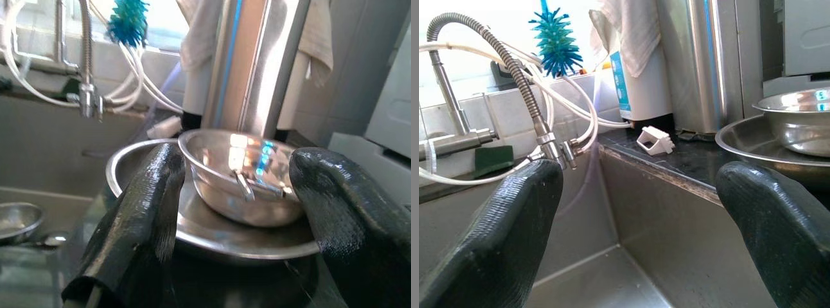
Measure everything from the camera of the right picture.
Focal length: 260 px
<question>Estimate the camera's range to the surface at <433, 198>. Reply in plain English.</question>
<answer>The surface at <433, 198> lies at roughly 38.3 centimeters from the camera.</answer>
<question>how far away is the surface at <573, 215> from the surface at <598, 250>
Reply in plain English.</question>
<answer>From the surface at <598, 250> to the surface at <573, 215> it is 9.5 centimeters.</answer>
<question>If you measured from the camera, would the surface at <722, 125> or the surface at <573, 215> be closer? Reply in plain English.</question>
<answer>When the surface at <722, 125> and the surface at <573, 215> are compared by distance to the camera, the closer is the surface at <722, 125>.</answer>
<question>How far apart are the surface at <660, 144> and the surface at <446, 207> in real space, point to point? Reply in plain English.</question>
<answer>Measured point to point, the surface at <660, 144> and the surface at <446, 207> are 34.1 centimeters apart.</answer>
